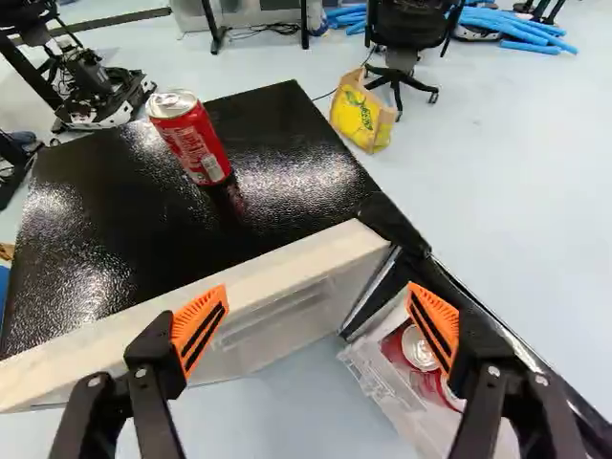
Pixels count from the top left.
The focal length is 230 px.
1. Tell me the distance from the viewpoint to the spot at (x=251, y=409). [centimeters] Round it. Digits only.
83
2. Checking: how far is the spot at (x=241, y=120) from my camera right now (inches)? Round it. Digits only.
16
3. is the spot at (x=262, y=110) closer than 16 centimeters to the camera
no
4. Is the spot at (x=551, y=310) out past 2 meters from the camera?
no
